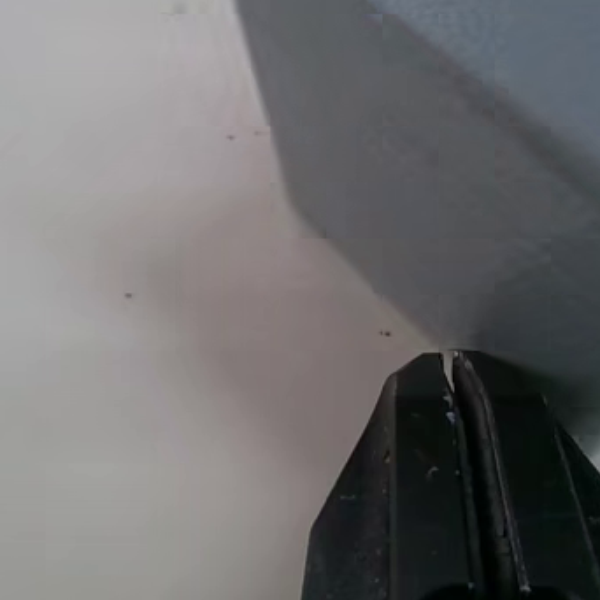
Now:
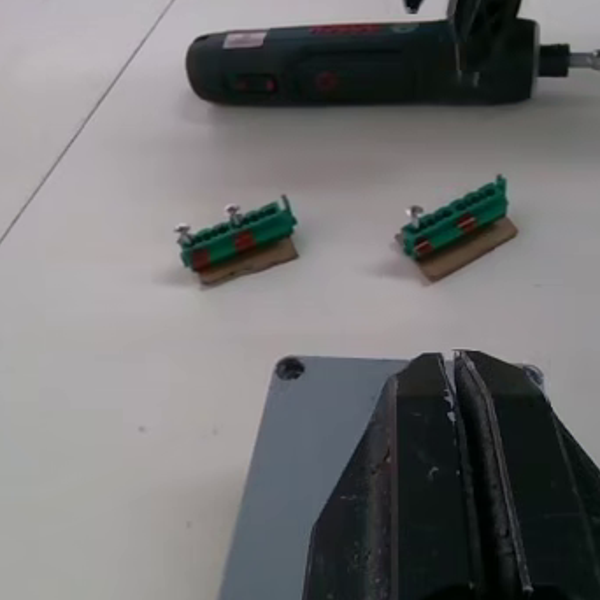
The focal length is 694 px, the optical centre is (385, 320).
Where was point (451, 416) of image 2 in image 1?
on the gripper
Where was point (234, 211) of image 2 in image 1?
out of view
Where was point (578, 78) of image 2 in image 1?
out of view
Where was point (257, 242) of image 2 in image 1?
out of view
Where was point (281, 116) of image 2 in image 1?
out of view
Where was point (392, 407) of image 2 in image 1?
on the gripper
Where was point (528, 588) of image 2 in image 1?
on the gripper
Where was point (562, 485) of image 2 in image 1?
on the gripper
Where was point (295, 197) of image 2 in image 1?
out of view
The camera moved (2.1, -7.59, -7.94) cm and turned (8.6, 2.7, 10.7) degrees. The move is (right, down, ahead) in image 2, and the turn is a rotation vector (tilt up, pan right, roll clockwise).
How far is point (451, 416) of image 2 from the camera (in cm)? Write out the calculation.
Match in image 1: it moves with the camera, so can't triangulate
Depth by eye ≈ 7.5 cm
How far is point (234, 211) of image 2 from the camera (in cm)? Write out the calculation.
Match in image 1: out of view, so can't triangulate
Depth by eye ≈ 27.4 cm
